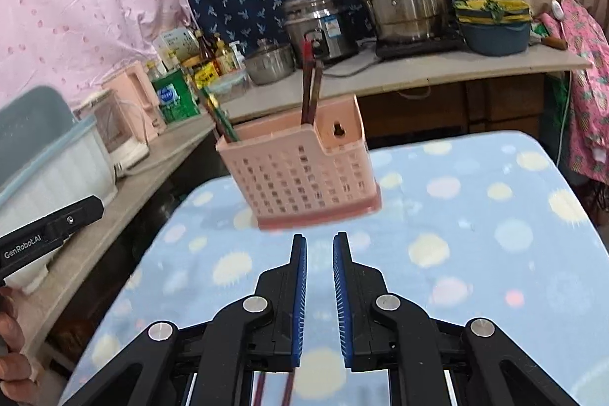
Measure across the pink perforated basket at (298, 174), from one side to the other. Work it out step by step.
Physical size ≈ 15.8 cm
Edges: (283, 112), (313, 224)
Size in the image = √((313 − 283)² + (224 − 112)²) = 116 px
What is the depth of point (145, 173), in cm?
63.5
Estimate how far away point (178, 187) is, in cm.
82.4
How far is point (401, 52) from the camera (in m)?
0.867
